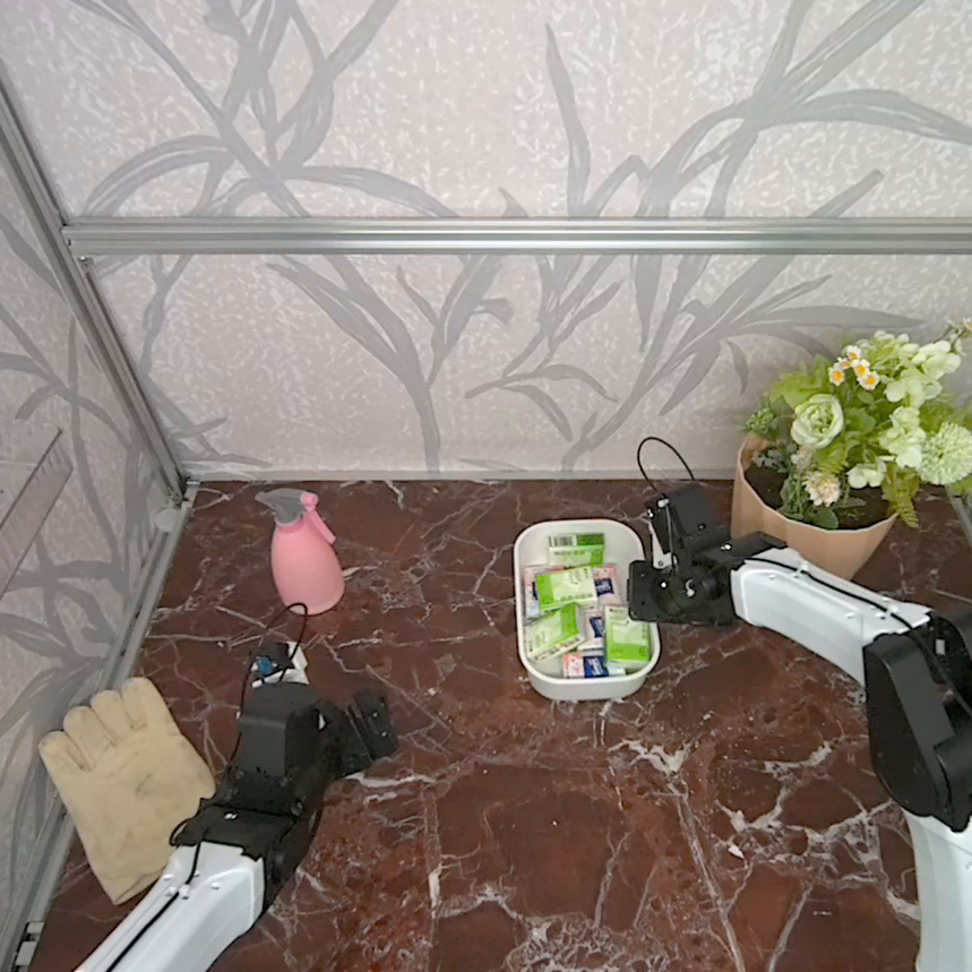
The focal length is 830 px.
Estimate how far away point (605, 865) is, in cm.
87.5
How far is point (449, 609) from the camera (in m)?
1.08
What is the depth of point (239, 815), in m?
0.64
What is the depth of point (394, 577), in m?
1.12
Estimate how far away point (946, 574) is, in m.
1.13
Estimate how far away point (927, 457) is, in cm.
86.7
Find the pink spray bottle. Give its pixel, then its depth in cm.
(303, 556), 100.7 cm
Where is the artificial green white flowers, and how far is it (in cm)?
(841, 426), 89.8 cm
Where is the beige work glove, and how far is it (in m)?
(122, 770), 0.933 m
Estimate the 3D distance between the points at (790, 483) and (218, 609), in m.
0.73
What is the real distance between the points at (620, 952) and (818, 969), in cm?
19.2
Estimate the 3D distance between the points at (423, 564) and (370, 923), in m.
0.46
